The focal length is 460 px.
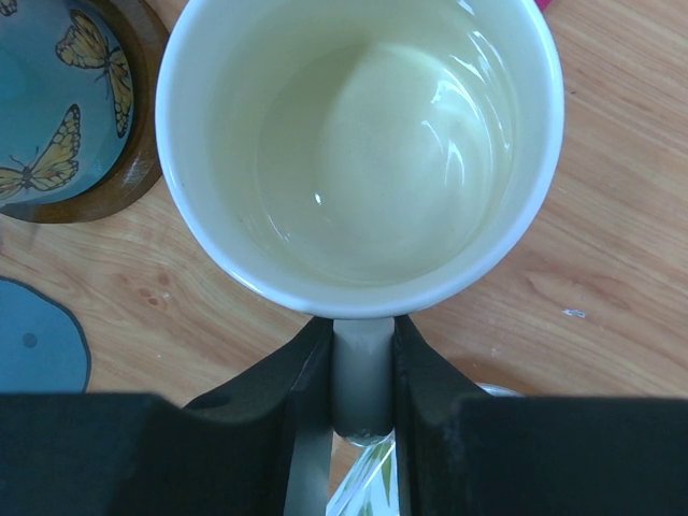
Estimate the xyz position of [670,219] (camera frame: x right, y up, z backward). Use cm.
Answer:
(13.5, 1.6, -18.0)

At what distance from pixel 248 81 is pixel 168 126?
0.030 meters

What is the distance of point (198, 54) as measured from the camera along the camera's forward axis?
10.9cm

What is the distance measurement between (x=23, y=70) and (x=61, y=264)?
105mm

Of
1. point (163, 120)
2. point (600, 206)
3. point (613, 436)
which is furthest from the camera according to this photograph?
point (600, 206)

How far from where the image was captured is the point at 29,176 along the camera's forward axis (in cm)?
16.1

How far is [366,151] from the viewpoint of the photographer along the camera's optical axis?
14.6cm

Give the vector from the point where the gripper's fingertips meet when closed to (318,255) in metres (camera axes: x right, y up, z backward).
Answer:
(-0.014, 0.020, 0.009)

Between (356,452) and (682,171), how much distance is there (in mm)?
183

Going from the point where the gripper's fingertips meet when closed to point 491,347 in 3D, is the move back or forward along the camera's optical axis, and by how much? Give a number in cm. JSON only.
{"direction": "forward", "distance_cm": 4.6}

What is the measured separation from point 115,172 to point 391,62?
4.95 inches

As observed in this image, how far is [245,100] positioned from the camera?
0.128 m

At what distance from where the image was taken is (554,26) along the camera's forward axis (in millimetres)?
179

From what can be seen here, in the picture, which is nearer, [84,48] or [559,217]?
[84,48]

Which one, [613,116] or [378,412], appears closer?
[378,412]

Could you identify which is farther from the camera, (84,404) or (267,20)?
(267,20)

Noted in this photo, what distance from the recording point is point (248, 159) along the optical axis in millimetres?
134

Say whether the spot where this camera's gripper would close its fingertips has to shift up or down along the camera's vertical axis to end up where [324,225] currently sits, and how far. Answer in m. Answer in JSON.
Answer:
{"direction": "up", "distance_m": 0.029}

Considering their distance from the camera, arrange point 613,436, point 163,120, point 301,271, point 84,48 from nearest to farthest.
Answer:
point 613,436 < point 163,120 < point 301,271 < point 84,48

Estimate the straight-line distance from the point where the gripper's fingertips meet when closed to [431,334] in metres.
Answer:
0.060

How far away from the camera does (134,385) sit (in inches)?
8.63

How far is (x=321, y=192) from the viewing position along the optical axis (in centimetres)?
14.4

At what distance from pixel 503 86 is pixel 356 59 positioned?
0.048m

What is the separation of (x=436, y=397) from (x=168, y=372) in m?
0.172

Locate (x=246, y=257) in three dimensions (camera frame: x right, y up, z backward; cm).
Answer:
(-2.3, 0.0, -11.2)

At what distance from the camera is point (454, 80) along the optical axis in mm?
134

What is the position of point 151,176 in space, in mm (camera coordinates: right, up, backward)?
(-82, 35, -204)
